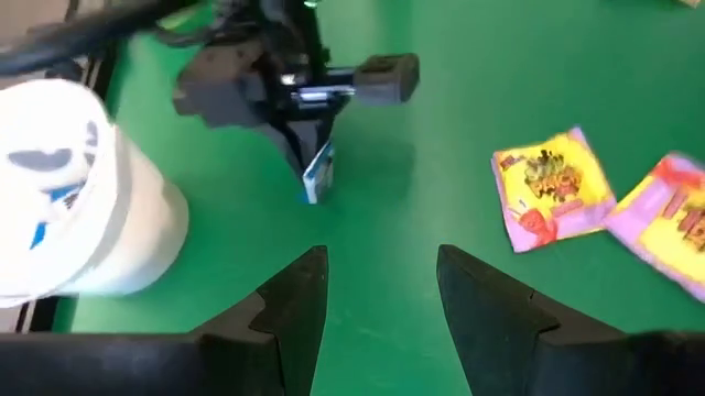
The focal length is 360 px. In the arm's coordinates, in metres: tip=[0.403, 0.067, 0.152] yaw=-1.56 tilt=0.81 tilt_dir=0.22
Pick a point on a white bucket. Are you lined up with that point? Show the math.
White bucket: pixel (106, 251)
Spot straight below the gripper: (417, 321)
Error right in the image ≈ -0.187 m
Error up in the image ≈ 0.036 m
Image right, in the arm's axes = (cos(yaw), sin(yaw)) = (cos(-1.56), sin(-1.56)) = (0.011, -1.000)
Image up, in the arm's axes = (-sin(yaw), cos(yaw)) = (1.000, 0.011)
Move = error right · image right + error up · image up = -0.187 · (0.011, -1.000) + 0.036 · (1.000, 0.011) = (0.034, 0.187) m
Goal = tip + move = (0.403, 0.067) + (0.034, 0.187) = (0.437, 0.254) m
Distance to move = √(0.034² + 0.187²) = 0.190 m
Lined up (within 0.02 m)? 0.190 ≥ 0.02, so no
